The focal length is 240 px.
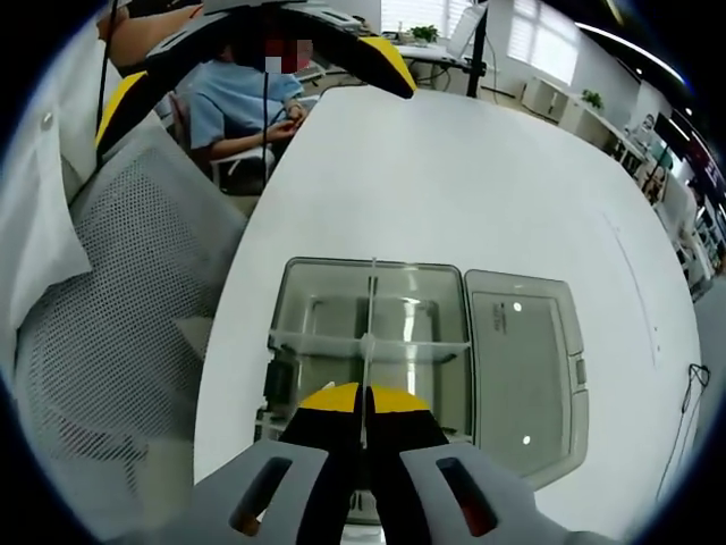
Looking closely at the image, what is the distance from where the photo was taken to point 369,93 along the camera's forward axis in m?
0.46

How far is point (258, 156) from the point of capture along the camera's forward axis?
605 mm

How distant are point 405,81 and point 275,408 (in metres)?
0.19

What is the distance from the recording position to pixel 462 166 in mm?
285

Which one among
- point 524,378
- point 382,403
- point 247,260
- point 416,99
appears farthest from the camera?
point 416,99

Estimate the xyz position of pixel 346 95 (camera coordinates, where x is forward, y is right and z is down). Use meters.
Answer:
(0.449, -0.040, -0.432)

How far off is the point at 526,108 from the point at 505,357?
501.2 cm

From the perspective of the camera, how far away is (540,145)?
0.36 metres

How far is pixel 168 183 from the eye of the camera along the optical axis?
0.496 feet

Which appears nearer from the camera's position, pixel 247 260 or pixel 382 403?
pixel 382 403

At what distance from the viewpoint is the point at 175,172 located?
0.15m

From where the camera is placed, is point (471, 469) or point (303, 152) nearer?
point (471, 469)

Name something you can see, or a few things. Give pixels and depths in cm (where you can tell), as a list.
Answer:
- lid (522, 365): 13.3 cm
- clear divider (370, 304)
- open plastic box (323, 267): 15.4 cm
- crossing divider (318, 342)

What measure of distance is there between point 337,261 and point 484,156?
1.027 feet

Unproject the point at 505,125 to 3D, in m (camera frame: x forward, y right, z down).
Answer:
(0.393, 0.322, -0.347)

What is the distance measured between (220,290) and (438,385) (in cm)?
21.6

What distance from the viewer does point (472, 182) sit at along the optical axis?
267 mm

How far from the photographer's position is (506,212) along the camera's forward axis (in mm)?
241
